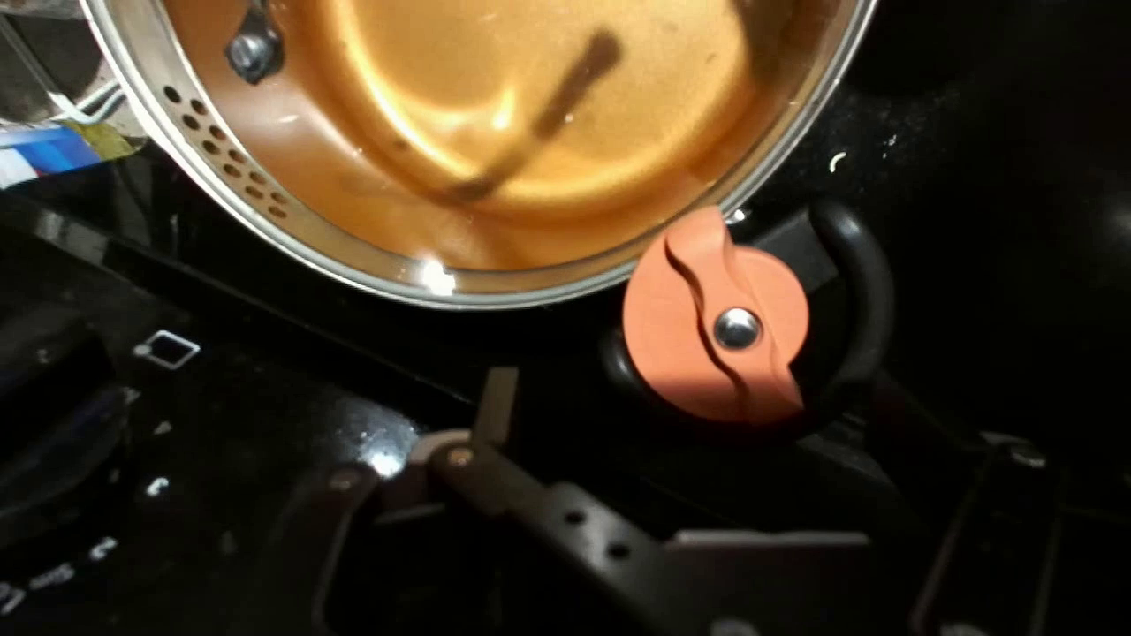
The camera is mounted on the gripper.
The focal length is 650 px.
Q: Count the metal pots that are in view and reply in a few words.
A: One metal pot
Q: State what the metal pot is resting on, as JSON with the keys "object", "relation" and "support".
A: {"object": "metal pot", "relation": "on", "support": "black stovetop"}
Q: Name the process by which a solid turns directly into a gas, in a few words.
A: Sublimation
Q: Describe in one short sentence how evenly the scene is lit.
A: The lighting is uneven, with bright glare on the shiny surfaces and deep shadow over much of the black areas.
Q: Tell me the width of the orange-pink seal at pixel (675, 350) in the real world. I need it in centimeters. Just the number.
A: 6.0
